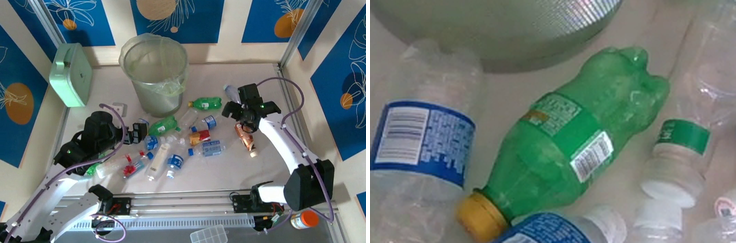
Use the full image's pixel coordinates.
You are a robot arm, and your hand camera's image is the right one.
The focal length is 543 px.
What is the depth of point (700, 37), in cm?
39.0
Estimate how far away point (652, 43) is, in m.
0.442
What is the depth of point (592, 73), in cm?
35.2
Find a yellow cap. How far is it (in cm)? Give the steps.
Position in the image: (481, 217)
Endpoints: (468, 231), (494, 205)
Span in the image = √((494 - 468)² + (231 - 205)²) = 37 px
Real span ≈ 2.0 cm
Distance = focal length × real span / span in the image = 543 × 2.0 / 37 = 29.4 cm
